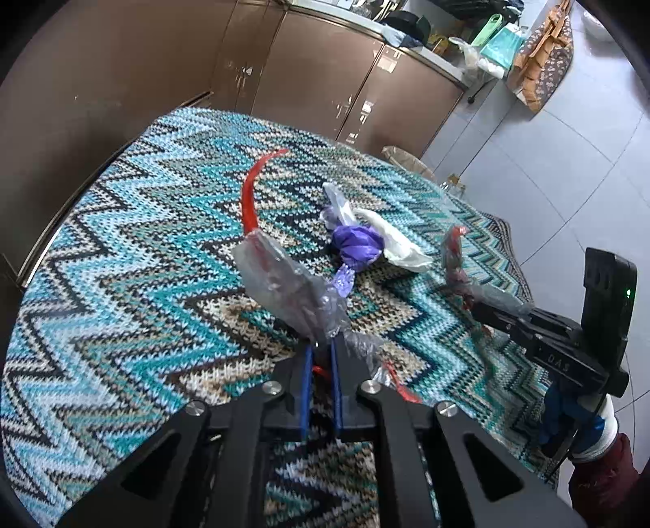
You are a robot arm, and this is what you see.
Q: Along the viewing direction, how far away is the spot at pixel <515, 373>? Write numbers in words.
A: one hundred ninety-eight millimetres
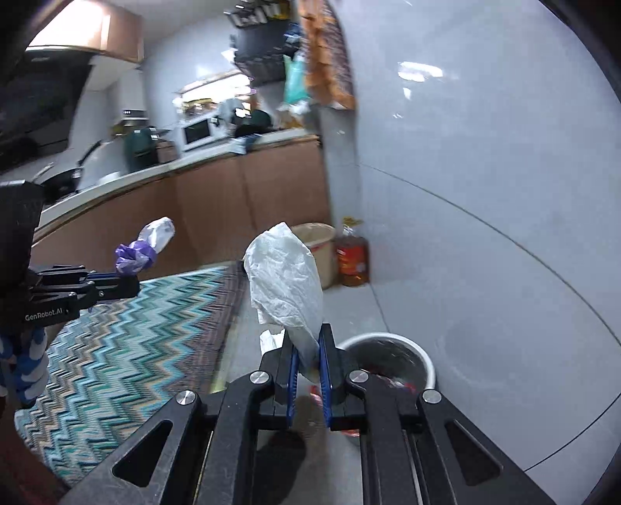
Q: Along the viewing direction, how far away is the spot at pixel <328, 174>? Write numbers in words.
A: one thousand one hundred thirty-one millimetres
